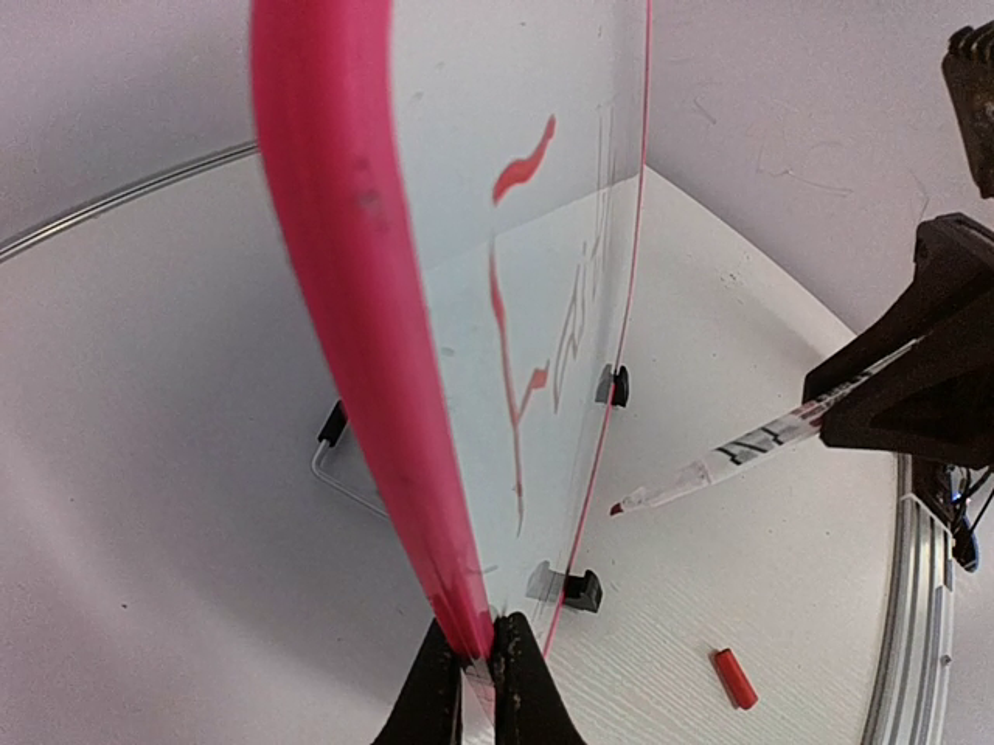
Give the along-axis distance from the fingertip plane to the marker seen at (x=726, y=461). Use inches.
2.3
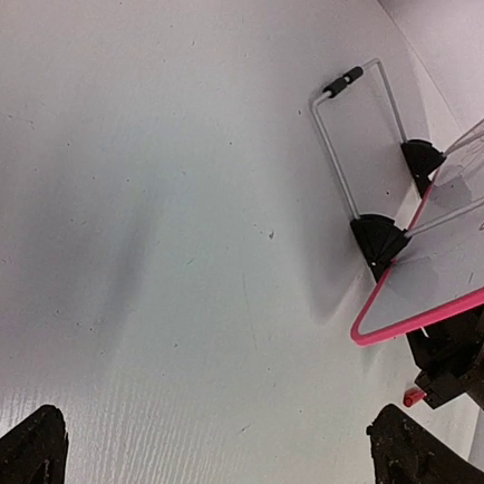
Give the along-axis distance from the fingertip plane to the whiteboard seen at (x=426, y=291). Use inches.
4.1
